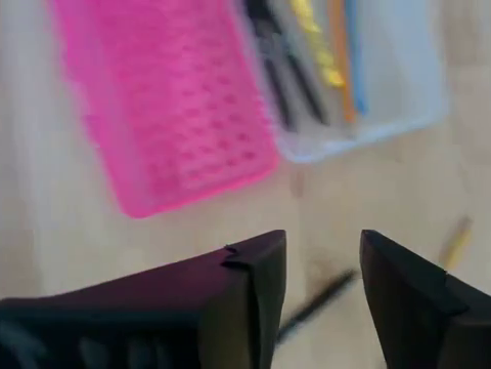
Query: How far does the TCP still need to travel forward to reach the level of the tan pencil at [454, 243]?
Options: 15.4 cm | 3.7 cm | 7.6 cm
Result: 15.4 cm
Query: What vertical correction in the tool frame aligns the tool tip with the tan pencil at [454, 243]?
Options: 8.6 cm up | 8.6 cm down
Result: 8.6 cm down
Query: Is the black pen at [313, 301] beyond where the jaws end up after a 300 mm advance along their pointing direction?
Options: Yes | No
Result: No
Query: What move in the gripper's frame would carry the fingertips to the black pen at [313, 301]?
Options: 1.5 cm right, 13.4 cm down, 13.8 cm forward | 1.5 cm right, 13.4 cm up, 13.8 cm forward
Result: 1.5 cm right, 13.4 cm down, 13.8 cm forward
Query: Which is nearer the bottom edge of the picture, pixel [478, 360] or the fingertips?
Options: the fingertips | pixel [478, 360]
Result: pixel [478, 360]
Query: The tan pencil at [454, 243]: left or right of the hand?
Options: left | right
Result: right
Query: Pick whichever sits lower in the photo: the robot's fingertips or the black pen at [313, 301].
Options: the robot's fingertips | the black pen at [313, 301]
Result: the black pen at [313, 301]
